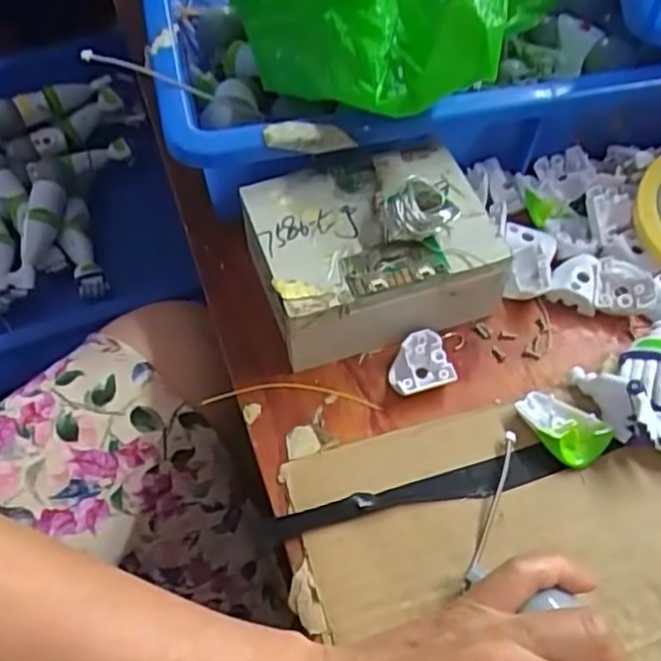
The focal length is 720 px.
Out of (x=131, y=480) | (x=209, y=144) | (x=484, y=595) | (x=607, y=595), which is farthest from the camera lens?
(x=131, y=480)

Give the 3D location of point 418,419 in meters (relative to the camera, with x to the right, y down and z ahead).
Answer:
(0.046, 0.046, 0.367)

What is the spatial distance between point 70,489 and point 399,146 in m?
0.27

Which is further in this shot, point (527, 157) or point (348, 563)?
point (527, 157)

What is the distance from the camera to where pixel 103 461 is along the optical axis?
409mm

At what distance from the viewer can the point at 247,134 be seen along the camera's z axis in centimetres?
37.4

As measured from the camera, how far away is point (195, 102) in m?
0.43

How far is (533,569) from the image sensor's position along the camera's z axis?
28.1 centimetres

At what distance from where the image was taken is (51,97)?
2.469 ft

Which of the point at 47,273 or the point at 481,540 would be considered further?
the point at 47,273

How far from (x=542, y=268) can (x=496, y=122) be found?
0.297ft

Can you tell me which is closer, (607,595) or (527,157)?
(607,595)

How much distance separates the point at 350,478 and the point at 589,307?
172mm

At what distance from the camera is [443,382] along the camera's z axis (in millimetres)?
369

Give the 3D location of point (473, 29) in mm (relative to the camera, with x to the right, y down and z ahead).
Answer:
(66, -138, 330)

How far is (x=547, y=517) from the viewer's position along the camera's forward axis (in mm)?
334

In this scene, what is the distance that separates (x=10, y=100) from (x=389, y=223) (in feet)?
1.79

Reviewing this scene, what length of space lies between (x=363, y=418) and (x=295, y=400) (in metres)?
0.04

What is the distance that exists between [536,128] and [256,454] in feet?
0.81

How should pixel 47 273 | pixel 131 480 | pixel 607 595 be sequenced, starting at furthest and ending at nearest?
pixel 47 273 > pixel 131 480 > pixel 607 595

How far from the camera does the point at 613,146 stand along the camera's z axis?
0.46 metres

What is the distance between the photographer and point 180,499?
44.6 cm

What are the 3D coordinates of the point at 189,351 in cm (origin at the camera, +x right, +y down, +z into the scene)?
(-8.5, 1.3, 43.5)
